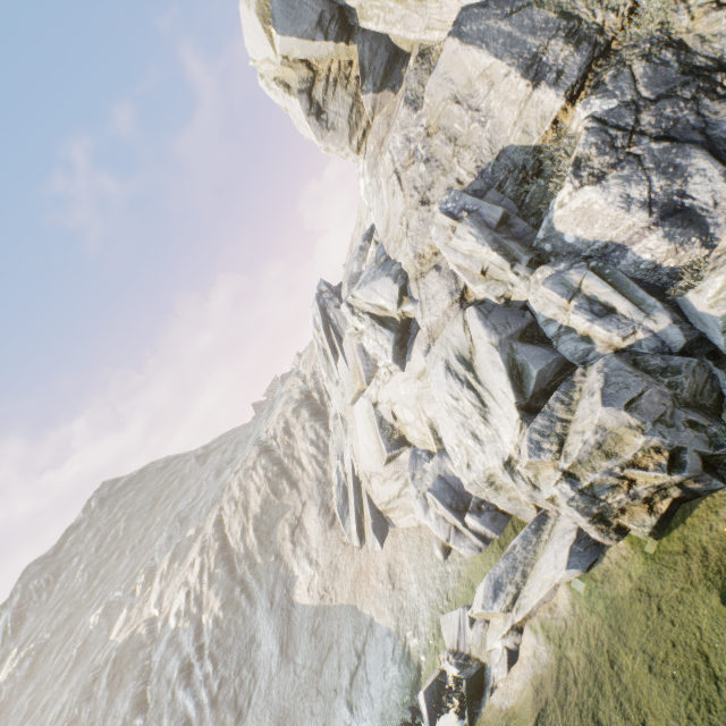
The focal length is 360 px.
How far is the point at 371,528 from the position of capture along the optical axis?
20.4 metres

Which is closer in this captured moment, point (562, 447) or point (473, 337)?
point (562, 447)

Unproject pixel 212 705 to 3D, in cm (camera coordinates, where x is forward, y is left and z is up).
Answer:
(2303, 954, -2170)

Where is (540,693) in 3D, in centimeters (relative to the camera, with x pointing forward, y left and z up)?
(753, -368, -686)

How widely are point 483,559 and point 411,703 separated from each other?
519 centimetres

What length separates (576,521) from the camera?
7.92 metres

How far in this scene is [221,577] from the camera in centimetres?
3181

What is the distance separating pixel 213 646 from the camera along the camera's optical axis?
86.2ft

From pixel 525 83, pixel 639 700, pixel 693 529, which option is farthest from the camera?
pixel 525 83

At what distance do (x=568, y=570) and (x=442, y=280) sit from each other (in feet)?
32.4

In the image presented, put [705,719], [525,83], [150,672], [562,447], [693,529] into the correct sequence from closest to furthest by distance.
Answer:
[705,719] < [693,529] < [562,447] < [525,83] < [150,672]

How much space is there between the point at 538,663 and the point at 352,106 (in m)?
22.1

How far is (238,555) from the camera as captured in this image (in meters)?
32.1

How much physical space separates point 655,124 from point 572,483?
324 inches

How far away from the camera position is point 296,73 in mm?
17266

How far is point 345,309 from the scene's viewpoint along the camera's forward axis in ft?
63.5

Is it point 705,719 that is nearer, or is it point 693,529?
point 705,719

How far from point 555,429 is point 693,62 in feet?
28.0

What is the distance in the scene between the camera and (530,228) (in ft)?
35.3

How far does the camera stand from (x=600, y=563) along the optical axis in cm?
795

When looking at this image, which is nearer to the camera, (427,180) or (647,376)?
(647,376)

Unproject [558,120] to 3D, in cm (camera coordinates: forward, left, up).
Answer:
(976, -526, 651)

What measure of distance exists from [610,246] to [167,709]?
1458 inches
